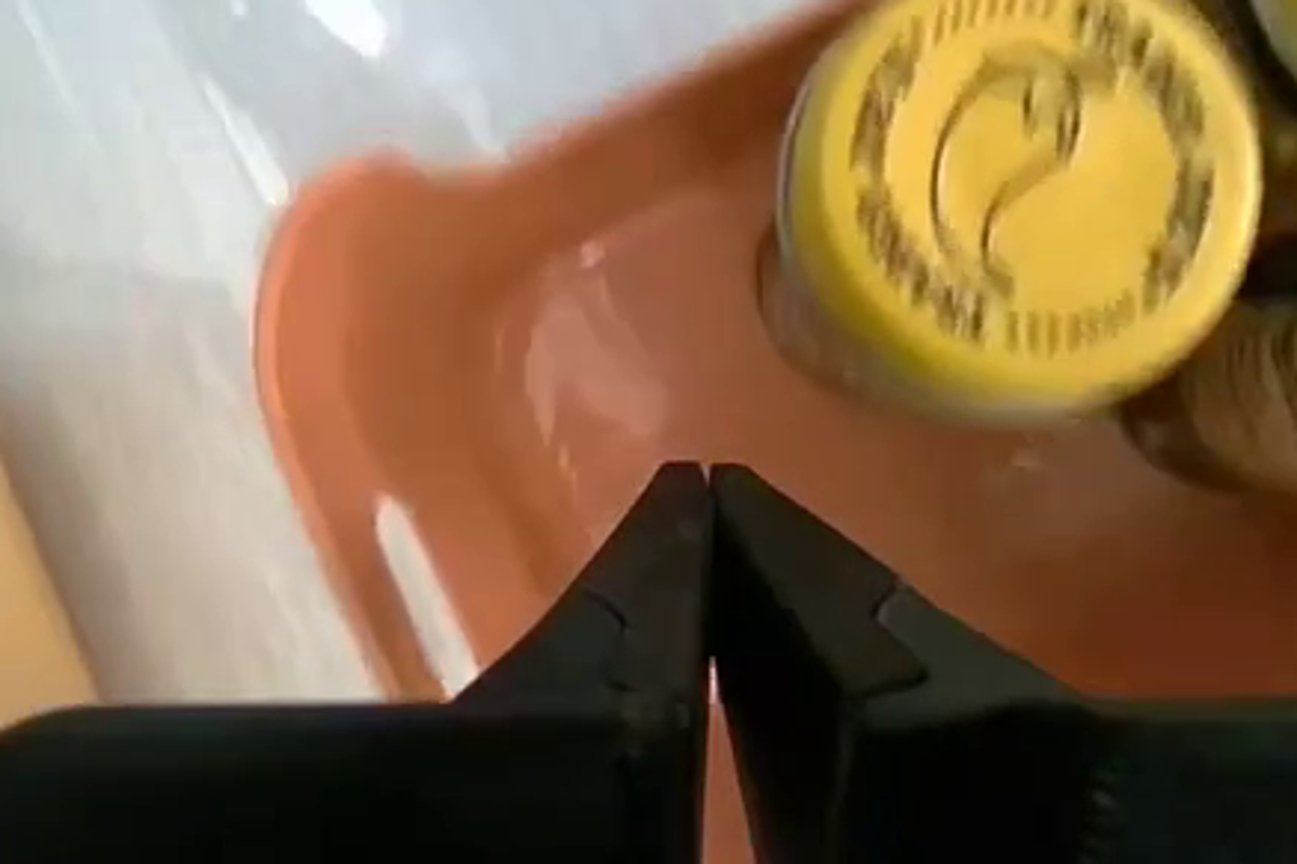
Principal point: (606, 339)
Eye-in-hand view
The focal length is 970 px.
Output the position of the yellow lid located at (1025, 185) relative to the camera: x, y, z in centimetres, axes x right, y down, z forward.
4.1, -1.5, 9.8
